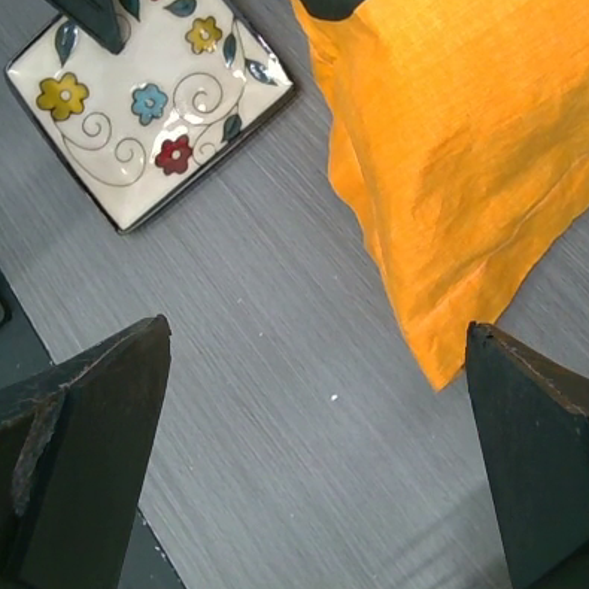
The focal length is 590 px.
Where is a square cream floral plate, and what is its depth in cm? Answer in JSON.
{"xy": [137, 121], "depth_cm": 54.0}
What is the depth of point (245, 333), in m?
0.490
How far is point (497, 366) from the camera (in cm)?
12.1
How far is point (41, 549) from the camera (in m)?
0.085
